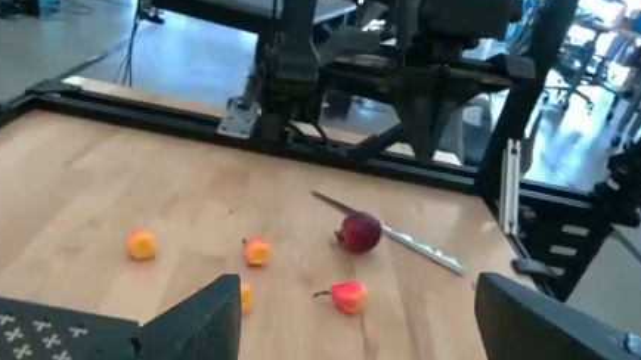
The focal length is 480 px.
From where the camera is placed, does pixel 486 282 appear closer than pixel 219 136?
Yes

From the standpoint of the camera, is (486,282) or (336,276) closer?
(486,282)

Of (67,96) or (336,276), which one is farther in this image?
(67,96)

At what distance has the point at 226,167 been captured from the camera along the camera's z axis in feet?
2.264

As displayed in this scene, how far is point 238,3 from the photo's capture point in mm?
1138

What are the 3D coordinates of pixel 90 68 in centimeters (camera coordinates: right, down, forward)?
(-163.6, -79.2, 340.9)

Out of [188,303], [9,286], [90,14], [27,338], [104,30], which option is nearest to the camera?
[188,303]

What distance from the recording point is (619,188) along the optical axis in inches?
31.77

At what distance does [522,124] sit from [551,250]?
0.786 ft

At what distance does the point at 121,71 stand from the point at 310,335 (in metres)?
3.462

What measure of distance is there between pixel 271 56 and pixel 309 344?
446 mm

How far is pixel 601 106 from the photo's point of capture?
16.211 feet

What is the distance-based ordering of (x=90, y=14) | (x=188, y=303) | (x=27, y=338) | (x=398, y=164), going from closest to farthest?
(x=188, y=303), (x=27, y=338), (x=398, y=164), (x=90, y=14)

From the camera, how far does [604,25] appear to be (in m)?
4.465

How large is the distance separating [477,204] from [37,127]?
0.665 metres

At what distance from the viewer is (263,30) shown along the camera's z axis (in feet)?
3.718

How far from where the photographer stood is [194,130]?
2.444ft

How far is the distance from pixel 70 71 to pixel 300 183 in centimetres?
317.9

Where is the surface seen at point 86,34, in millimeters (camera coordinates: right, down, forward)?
(-2032, -1259, 4164)

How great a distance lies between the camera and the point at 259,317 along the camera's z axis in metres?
0.430

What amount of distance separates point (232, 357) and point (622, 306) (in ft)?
8.396

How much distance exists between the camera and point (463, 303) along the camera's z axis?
518mm

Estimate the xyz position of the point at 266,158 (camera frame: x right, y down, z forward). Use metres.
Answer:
(-0.084, -0.032, 0.745)
